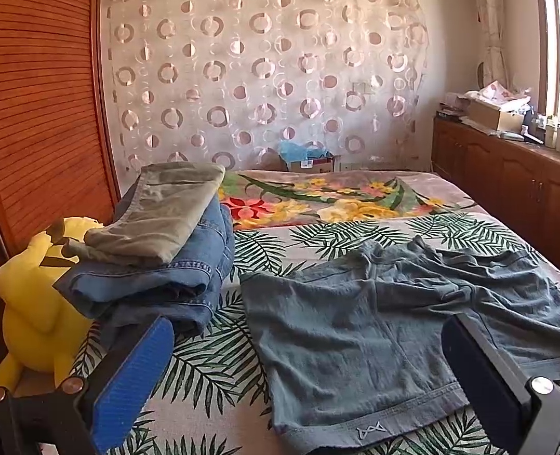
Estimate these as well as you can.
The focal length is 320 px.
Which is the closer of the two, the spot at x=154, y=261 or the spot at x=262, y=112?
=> the spot at x=154, y=261
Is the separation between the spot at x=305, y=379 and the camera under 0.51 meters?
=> yes
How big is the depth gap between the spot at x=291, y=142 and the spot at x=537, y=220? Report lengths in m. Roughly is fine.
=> about 0.9 meters
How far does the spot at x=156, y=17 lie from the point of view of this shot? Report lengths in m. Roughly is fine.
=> about 1.7 meters
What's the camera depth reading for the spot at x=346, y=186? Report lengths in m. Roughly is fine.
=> about 1.4 meters
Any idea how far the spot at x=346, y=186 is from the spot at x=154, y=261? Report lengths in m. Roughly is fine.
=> about 1.2 meters
